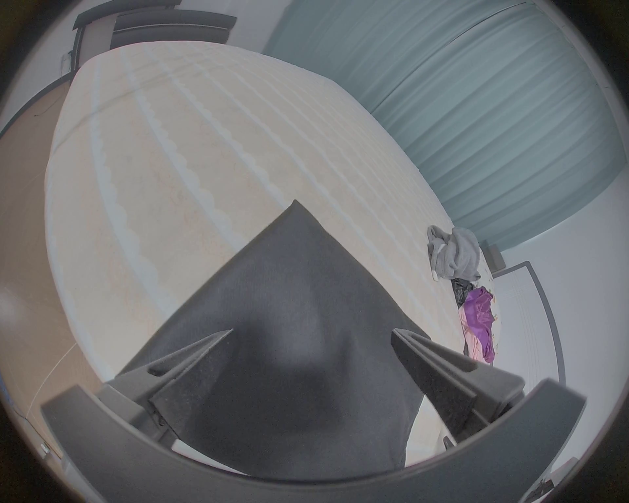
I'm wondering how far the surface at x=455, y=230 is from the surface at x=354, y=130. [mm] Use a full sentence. The real-world distance between the surface at x=354, y=130 and the surface at x=455, y=230 is approximately 454 millimeters.
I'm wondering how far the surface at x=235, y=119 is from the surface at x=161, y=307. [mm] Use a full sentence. The real-world distance between the surface at x=161, y=307 and the surface at x=235, y=119 is approximately 266 millimeters.
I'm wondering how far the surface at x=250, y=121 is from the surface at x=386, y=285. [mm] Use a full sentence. The real-world distance between the surface at x=386, y=285 and the surface at x=250, y=121 is approximately 333 millimeters.
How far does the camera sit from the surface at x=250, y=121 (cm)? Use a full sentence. The estimated depth of the surface at x=250, y=121 from the camera is 22.0 centimeters.
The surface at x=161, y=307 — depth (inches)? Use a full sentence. The distance between the lens and the surface at x=161, y=307 is 3.6 inches.
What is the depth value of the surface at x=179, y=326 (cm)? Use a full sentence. In camera coordinates, the surface at x=179, y=326 has a depth of 8.6 centimeters.
